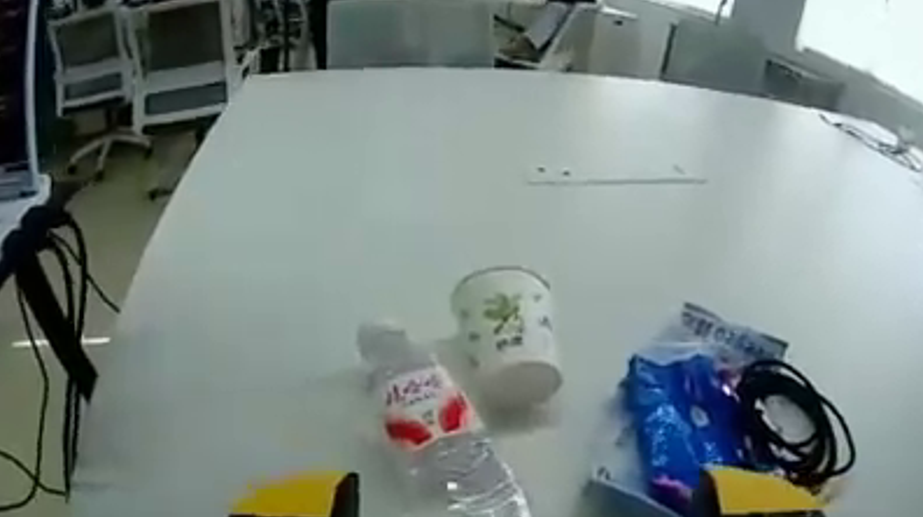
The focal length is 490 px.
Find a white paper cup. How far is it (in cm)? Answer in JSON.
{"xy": [509, 331], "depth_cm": 30.6}
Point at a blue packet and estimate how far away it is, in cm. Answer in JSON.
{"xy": [667, 425], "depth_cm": 29.8}
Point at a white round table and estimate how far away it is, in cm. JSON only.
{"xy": [700, 208], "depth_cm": 63.3}
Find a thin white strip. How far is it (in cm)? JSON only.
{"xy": [618, 175], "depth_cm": 67.5}
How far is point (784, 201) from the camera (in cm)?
71.2
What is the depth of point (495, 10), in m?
1.179
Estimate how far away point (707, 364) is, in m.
0.320
